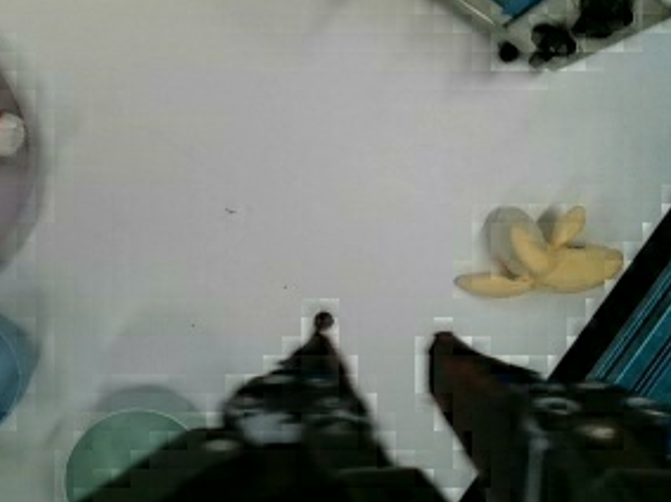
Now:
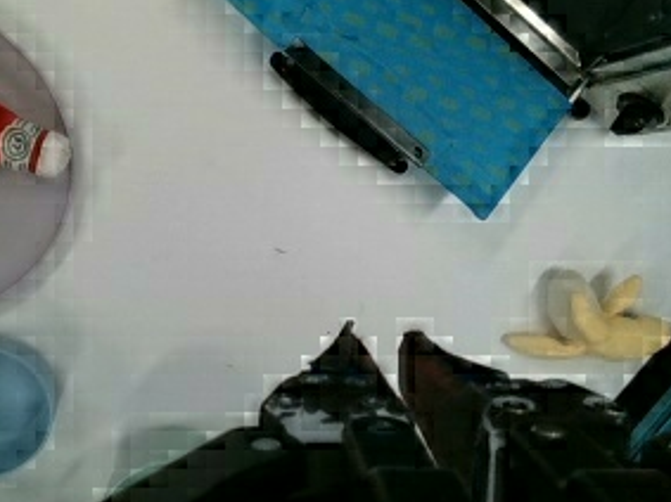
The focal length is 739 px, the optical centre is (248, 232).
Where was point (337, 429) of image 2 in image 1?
on the gripper
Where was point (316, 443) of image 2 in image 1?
on the gripper
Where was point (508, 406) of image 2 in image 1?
on the gripper
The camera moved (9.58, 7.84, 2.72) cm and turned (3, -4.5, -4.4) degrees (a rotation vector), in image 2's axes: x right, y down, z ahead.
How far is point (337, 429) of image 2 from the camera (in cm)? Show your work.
Same point in image 1: it moves with the camera, so can't triangulate
Depth ≈ 11.5 cm
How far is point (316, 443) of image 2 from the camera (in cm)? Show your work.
Same point in image 1: it moves with the camera, so can't triangulate
Depth ≈ 11.1 cm
